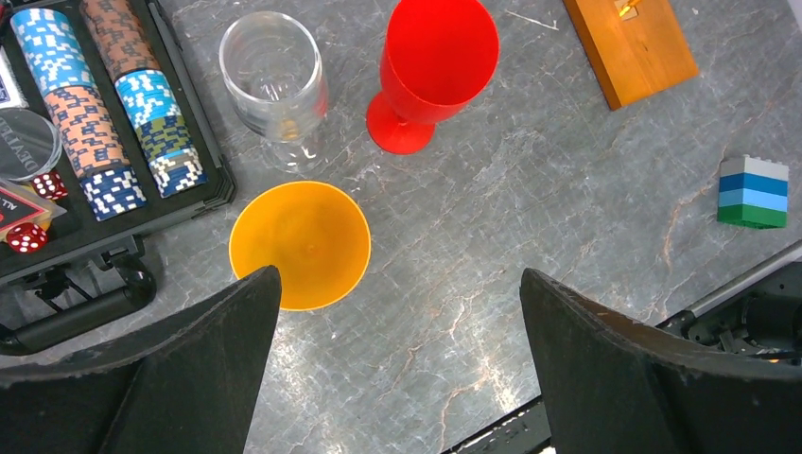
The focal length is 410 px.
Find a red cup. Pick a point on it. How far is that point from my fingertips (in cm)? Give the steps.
Where the fingertips would meet: at (402, 279), depth ≈ 14.9 cm
Red cup: at (441, 44), depth ≈ 32.7 cm
Forward = object depth - fingertip depth = 32.7 - 14.9 = 17.8 cm
Right of the fingertips ≈ 2.9 cm
Down from the fingertips ≈ -16.6 cm
Total distance = √(forward² + right² + down²) = √(17.8² + 2.9² + (-16.6)²) = 24.5 cm
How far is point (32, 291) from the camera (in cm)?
36.3
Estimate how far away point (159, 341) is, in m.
0.082
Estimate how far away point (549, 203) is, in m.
0.465
